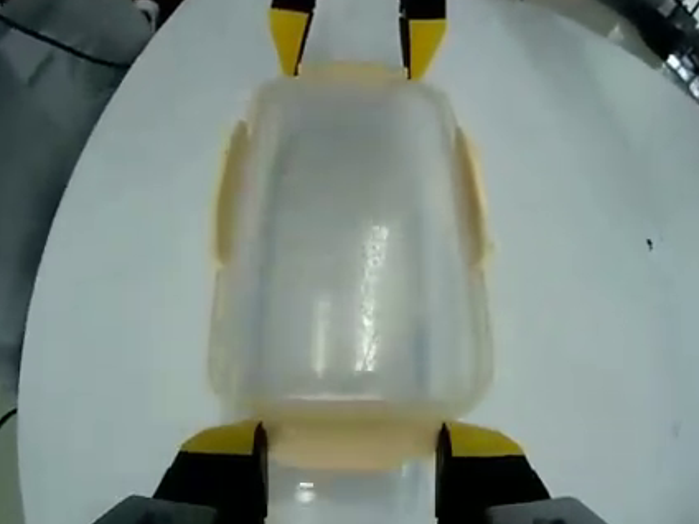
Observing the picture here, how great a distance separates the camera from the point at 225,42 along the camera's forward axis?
0.316 meters

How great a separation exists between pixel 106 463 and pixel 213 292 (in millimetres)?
152

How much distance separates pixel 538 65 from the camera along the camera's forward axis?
0.363m

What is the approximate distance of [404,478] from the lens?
190 millimetres

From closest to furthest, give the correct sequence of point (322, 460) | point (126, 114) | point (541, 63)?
1. point (322, 460)
2. point (126, 114)
3. point (541, 63)

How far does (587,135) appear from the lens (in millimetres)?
323

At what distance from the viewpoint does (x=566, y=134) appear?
1.039 ft

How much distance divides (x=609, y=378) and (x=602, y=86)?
435 mm

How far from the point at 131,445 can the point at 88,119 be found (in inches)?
12.49

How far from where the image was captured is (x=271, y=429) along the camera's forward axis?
0.104 meters

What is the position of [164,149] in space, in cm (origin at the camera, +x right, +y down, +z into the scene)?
(-15.8, -9.8, 25.8)

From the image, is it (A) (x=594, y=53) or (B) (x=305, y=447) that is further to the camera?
(A) (x=594, y=53)

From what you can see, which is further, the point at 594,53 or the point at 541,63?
the point at 594,53

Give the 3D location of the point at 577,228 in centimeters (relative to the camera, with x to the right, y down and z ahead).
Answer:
(21.0, -3.2, 27.1)

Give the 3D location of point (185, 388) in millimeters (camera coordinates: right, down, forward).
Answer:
(-106, 81, 197)

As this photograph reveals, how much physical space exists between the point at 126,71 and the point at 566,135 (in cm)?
51.1

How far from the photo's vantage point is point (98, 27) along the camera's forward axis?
0.800ft

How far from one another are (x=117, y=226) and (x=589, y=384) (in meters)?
0.397

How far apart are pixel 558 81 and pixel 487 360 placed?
38.3 centimetres

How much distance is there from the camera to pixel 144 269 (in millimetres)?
221

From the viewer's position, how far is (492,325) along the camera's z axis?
0.231 meters

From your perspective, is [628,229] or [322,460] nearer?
[322,460]

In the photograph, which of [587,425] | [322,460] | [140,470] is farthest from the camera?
[587,425]
